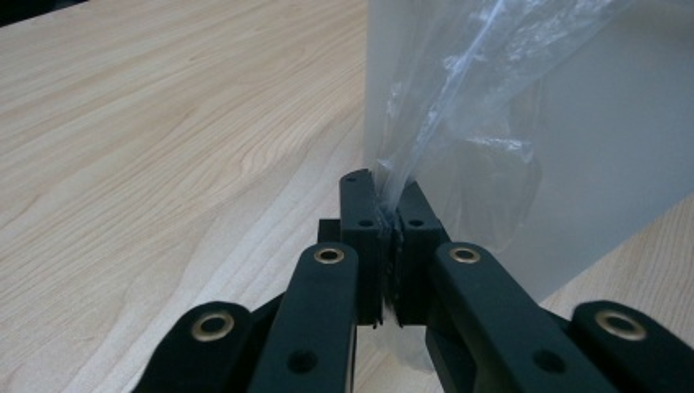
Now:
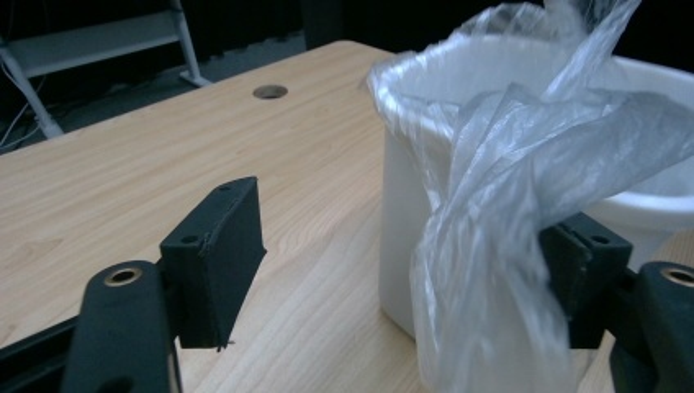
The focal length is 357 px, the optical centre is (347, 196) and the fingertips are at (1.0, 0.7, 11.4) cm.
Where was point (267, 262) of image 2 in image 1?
[228, 184]
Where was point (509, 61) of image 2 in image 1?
out of view
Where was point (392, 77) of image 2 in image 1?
out of view
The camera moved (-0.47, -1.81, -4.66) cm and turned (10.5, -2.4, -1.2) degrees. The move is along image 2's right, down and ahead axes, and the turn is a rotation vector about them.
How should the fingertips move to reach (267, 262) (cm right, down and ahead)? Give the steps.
In image 1: (228, 184)
Lens distortion: small
Without the rotation = (228, 184) rotated by (-10.5, 2.4, 1.2) degrees = (243, 247)
Parallax in x = 243 - 267 = -24 px
Pixels from centre = 243 - 347 = -104 px
Depth = (focal length * move right - pixels from centre * move ahead) / parallax = (357 * (-0.47) - (-104) * (-4.66)) / (-24) = (-167.79 - 484.64) / (-24) = -652.43 / (-24) = 27.2 cm
Right of the camera = (x - centre x) * depth / focal length = (267 - 347) * 27.2 / 357 = -6.1 cm
Down from the camera = (y - centre y) * depth / focal length = (262 - 196) * 27.2 / 357 = 5.0 cm
Offset = (right, down, depth) - fingertips = (-6.1, 5.0, 27.2) - (1.0, 0.7, 11.4) = (-7.1, 4.3, 15.8) cm
Between the fingers? no
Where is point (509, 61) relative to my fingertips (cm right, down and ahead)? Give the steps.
In image 1: out of view, so can't triangulate
Depth: about 18.9 cm
Right of the camera: about 8.7 cm
Down from the camera: about -7.3 cm
Offset = (right, down, depth) - fingertips = (8.7, -7.3, 18.9) - (1.0, 0.7, 11.4) = (7.7, -8.0, 7.5) cm
Between the fingers? no
